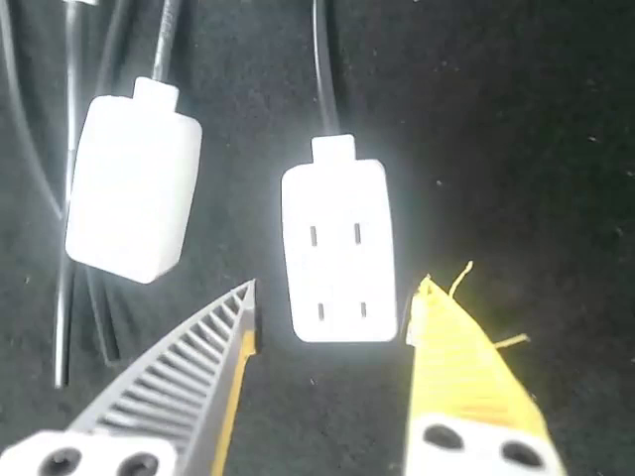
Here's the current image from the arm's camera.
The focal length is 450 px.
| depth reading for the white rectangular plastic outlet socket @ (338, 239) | 11.0 cm |
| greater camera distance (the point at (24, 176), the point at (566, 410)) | the point at (24, 176) |
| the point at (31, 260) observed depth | 17.2 cm |
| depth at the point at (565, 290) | 12.8 cm |
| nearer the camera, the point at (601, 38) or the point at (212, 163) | the point at (601, 38) |
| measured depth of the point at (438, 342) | 9.9 cm |
